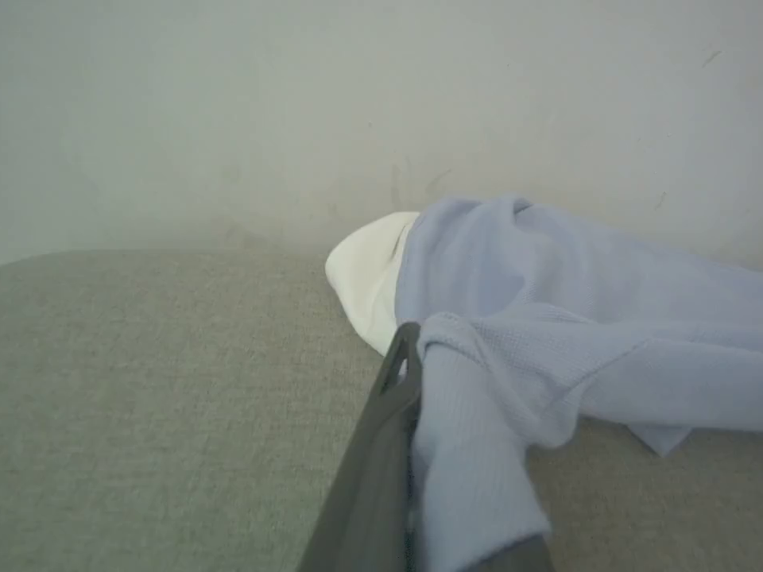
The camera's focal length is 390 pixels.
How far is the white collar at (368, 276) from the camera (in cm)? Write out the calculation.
Real size ≈ 4.2 cm
Edges: (324, 268), (396, 282)
Size in pixels = √((396 - 324)² + (282 - 268)²) = 73 px
Distance = focal length × real size / size in pixels = 390 × 4.2 / 73 = 22.4 cm
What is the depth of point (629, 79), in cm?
30.6
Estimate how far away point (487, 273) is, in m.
0.217
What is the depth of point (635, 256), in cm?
25.3
